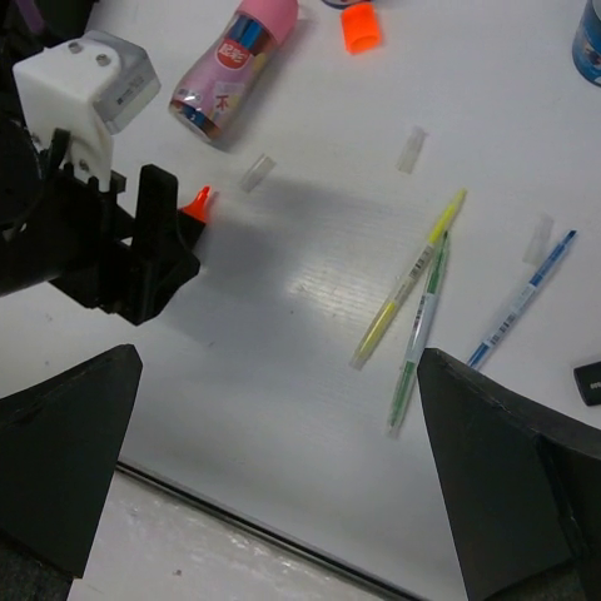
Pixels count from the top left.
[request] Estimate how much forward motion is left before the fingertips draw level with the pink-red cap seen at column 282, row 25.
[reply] Roughly 325 mm
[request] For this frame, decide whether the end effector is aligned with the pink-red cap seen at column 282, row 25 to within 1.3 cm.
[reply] No
